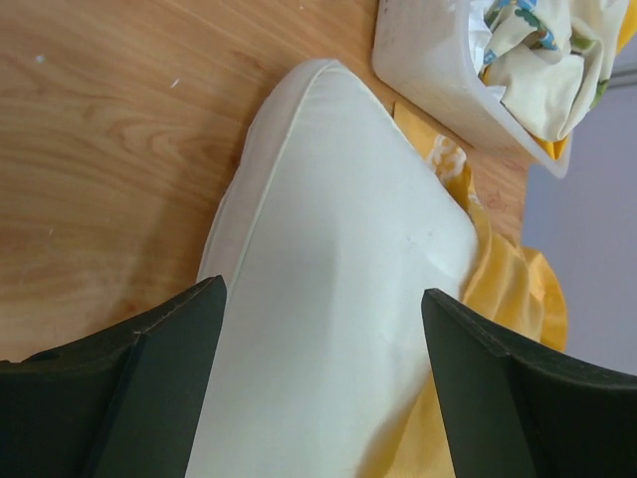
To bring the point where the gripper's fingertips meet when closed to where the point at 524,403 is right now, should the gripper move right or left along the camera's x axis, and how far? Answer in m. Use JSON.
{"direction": "right", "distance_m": 0.038}

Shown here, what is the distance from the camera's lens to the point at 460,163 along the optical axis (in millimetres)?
428

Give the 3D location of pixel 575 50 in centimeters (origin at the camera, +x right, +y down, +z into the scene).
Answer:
(21.8, -16.6, 33.2)

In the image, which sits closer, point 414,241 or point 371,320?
point 371,320

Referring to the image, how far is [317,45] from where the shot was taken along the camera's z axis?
300mm

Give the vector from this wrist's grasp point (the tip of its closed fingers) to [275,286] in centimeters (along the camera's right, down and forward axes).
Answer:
(-2.4, 0.3, 4.3)

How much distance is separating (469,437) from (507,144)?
39.8cm

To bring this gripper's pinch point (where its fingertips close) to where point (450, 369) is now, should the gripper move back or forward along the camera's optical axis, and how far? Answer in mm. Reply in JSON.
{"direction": "back", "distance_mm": 36}

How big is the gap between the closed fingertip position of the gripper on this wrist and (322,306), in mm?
61

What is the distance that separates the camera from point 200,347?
12.1cm

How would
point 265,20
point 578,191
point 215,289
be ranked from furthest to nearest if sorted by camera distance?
1. point 578,191
2. point 265,20
3. point 215,289

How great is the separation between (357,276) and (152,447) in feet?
0.498

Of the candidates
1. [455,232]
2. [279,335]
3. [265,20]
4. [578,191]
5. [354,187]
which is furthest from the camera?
[578,191]

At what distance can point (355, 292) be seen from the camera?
0.224 m

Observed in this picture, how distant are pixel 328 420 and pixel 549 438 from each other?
0.525 ft

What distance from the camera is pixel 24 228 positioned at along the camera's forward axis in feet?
0.572

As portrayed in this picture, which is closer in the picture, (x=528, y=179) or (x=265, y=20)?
(x=265, y=20)

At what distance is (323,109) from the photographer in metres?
0.230

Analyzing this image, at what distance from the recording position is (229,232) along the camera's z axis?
0.634 feet

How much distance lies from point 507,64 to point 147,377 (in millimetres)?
365

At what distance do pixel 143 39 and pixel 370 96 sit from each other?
0.452 feet

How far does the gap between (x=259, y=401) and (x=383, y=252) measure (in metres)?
0.114

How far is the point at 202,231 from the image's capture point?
0.241 metres

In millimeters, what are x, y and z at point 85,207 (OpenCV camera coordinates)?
(-119, -17, 192)

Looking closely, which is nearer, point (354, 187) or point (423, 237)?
point (354, 187)

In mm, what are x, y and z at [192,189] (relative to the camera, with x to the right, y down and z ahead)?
(-80, -32, 234)

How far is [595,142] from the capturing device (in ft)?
2.336
